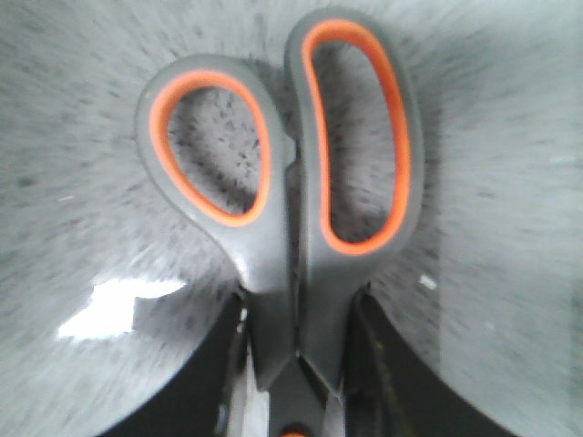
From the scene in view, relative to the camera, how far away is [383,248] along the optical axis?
115 mm

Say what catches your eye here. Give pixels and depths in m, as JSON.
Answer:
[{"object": "scissors", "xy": [315, 202], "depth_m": 0.115}]

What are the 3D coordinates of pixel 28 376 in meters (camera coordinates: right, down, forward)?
(-0.074, 0.046, 0.125)

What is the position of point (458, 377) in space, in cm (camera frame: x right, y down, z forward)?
(4.9, 5.0, 13.5)

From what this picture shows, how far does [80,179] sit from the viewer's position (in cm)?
12.2

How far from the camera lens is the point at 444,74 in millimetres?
128

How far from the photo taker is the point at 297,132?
12.3 centimetres

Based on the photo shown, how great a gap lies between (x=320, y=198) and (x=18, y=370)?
0.096m

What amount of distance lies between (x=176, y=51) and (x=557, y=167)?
11.5 cm

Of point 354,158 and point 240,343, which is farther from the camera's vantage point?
point 354,158

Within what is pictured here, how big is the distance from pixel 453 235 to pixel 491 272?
0.016 m

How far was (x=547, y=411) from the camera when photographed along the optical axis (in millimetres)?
137

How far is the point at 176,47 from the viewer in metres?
0.122

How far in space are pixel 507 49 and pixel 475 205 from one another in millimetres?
46

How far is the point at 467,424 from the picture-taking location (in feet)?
0.208

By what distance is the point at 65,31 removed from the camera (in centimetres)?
12.1

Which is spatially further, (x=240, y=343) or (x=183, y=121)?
(x=183, y=121)
